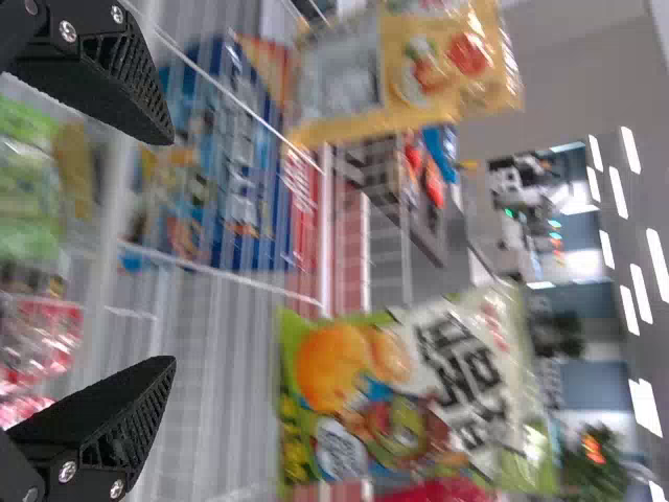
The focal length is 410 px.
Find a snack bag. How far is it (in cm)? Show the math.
Pixel: (398, 396)
Edge pixels: (280, 413), (538, 388)
Size in the image = √((538 − 280)² + (413 − 388)²) = 259 px
Actual size ≈ 21.1 cm
Distance from the camera = focal length × actual size / size in the image = 410 × 21.1 / 259 = 33.4 cm
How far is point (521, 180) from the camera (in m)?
6.432
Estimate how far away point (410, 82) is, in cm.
38.3
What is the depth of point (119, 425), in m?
0.112
